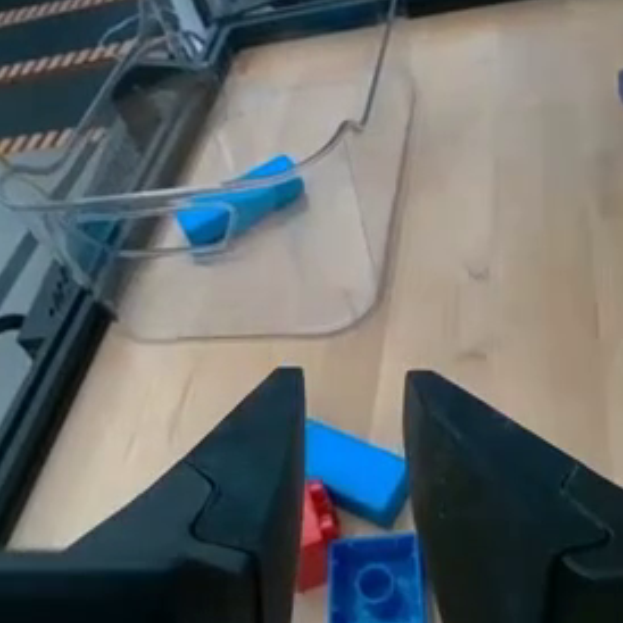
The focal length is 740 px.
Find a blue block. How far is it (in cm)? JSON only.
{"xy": [360, 469], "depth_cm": 28.9}
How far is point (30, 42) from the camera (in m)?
3.016
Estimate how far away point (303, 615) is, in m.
0.269
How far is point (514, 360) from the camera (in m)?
0.317
